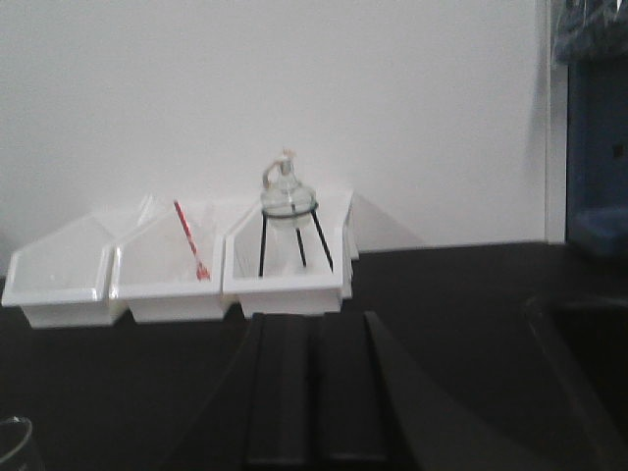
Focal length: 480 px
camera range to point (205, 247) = 78.2 centimetres
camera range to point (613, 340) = 52.5 centimetres
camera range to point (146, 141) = 81.3 centimetres
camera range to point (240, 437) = 7.3 centimetres
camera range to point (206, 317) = 66.3 centimetres
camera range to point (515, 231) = 79.1 centimetres
